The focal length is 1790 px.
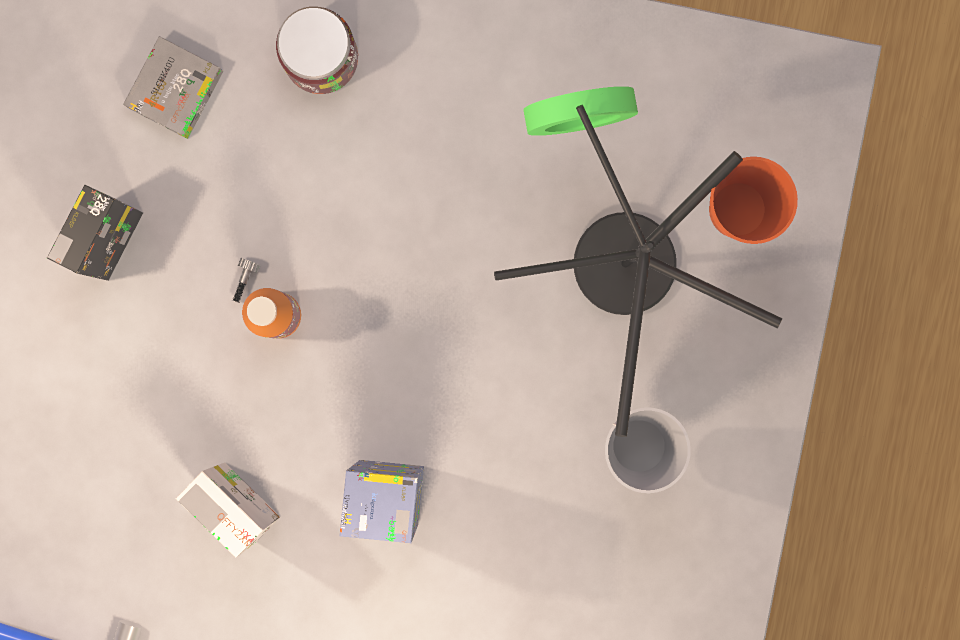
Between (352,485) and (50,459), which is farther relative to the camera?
(50,459)

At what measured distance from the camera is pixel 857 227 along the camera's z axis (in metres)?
2.67

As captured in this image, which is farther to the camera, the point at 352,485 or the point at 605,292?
the point at 605,292

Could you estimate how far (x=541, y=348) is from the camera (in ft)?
6.57

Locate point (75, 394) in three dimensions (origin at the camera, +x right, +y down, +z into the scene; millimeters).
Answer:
(-452, 83, 2001)

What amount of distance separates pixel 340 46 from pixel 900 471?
3.911ft

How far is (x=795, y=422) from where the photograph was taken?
6.564 feet

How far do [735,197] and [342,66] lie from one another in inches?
17.54

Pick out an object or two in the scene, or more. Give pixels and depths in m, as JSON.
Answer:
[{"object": "cup", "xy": [648, 451], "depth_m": 1.910}, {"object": "bolt", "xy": [245, 276], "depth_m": 1.988}]

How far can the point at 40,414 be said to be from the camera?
2001 millimetres

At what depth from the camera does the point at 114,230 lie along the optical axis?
1.91m

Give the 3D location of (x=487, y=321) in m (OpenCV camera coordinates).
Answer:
(0.008, 0.002, 2.003)

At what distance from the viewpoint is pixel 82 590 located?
2.00 metres

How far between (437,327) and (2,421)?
0.50m

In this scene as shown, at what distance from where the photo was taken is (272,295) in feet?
6.17

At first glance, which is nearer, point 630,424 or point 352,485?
point 352,485

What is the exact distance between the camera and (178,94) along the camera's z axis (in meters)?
1.98

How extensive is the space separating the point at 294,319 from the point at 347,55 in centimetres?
29.0
